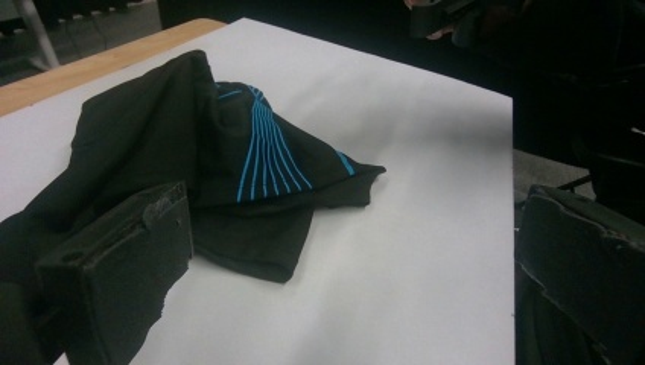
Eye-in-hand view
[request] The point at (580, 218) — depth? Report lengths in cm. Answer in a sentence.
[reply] The range from the camera to the point at (580, 218) is 6.9 cm.
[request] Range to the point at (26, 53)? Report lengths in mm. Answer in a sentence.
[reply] The depth of the point at (26, 53) is 1558 mm.
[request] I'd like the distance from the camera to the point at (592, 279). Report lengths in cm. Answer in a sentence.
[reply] In this image, the depth of the point at (592, 279) is roughly 6.6 cm.
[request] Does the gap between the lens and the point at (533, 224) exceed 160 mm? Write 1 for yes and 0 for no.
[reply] 0
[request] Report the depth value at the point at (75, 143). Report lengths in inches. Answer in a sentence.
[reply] The point at (75, 143) has a depth from the camera of 10.1 in.
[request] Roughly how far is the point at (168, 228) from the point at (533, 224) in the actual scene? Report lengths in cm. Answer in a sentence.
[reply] The straight-line distance between the point at (168, 228) and the point at (533, 224) is 8.7 cm.
